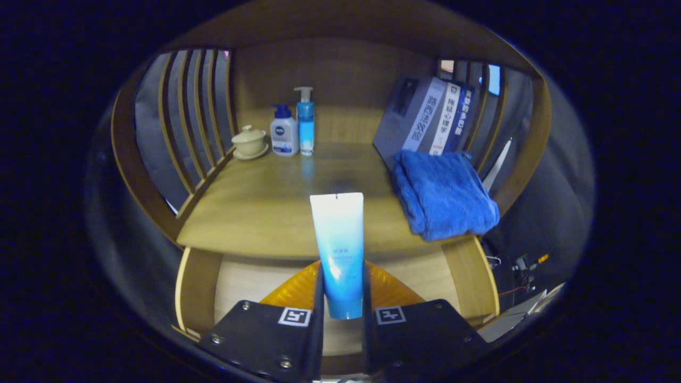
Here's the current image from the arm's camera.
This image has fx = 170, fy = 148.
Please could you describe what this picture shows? A gripper holds a blue and white tube above an open wooden drawer, with pump bottles, a lidded bowl, a blue towel and books on the wooden surface behind it.
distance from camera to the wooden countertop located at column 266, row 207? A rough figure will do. The wooden countertop located at column 266, row 207 lies at roughly 251 millimetres from the camera.
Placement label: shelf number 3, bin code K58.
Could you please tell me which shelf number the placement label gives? The label gives shelf number 3.
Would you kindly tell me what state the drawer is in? Pulled open
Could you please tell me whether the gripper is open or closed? Closed around an object
